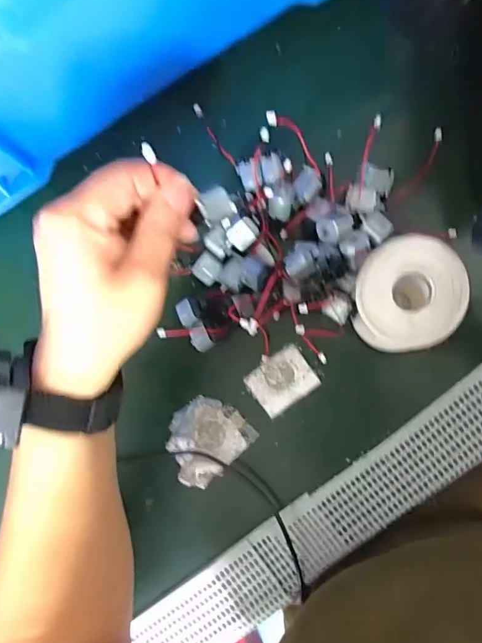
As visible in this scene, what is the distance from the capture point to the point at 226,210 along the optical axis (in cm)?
26.4

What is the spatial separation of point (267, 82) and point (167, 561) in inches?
14.74

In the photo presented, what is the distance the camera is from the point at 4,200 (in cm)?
33.8

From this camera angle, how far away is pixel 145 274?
0.22 meters

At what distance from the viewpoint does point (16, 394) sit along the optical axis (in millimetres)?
208

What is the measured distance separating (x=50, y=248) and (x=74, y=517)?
14.4 centimetres

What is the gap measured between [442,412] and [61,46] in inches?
12.51

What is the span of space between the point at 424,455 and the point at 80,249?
0.839 feet

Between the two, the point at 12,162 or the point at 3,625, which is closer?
the point at 3,625

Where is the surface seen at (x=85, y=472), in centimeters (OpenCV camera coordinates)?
(-8.4, 8.4, 24.2)

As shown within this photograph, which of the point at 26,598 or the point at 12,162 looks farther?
the point at 12,162

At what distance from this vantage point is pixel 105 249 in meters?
0.21

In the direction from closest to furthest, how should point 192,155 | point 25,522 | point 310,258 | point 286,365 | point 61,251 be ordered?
point 61,251
point 25,522
point 310,258
point 286,365
point 192,155

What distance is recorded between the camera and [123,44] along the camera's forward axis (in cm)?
28.8

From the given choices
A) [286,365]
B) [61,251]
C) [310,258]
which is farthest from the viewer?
[286,365]

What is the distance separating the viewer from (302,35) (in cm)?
33.8

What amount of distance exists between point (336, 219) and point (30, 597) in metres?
0.28

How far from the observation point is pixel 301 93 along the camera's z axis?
1.122 feet

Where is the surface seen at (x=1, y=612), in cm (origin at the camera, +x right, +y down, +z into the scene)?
(-13.4, 16.4, 24.3)

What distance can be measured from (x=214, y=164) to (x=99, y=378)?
21.0 centimetres

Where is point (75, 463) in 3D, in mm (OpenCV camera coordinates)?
(-88, 77, 238)

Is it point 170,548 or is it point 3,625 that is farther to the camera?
point 170,548

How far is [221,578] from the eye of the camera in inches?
12.53
